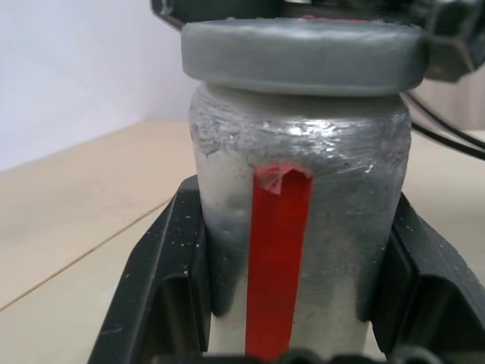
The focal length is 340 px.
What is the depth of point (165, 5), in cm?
6.6
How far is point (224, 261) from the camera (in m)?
0.07
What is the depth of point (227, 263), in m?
0.07
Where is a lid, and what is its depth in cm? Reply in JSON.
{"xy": [304, 53], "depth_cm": 5.2}
